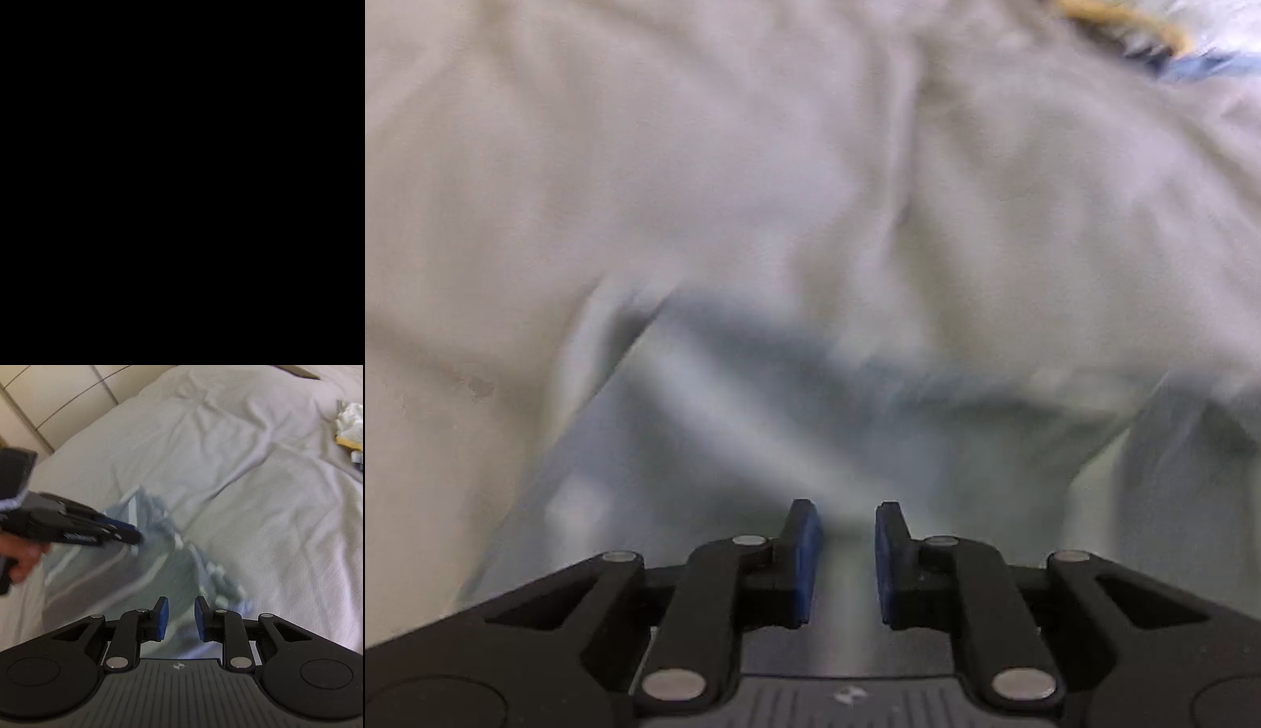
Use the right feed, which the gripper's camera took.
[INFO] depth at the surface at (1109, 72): 0.288 m
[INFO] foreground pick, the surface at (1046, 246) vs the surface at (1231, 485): the surface at (1231, 485)
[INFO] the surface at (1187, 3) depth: 0.308 m
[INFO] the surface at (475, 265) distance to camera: 0.197 m
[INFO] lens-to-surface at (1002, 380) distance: 0.185 m
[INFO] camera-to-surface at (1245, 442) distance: 0.169 m
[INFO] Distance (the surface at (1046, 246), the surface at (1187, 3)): 0.290 m
